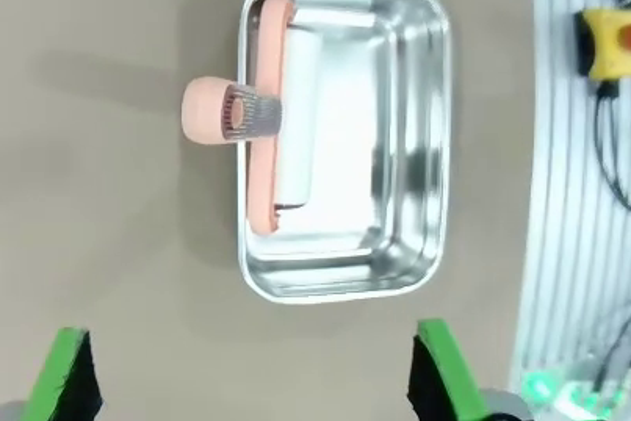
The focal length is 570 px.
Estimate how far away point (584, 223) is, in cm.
59.7
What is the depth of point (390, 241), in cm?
37.3
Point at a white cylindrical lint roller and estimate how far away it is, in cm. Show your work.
Location: (302, 46)
Edges: (290, 208), (303, 30)
Size in the image = sqrt((303 - 290)**2 + (208 - 30)**2) = 178 px
Actual size ~ 10.0 cm
Distance = focal length * actual size / size in the image = 570 * 10.0 / 178 = 32.0 cm
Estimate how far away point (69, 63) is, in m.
0.33
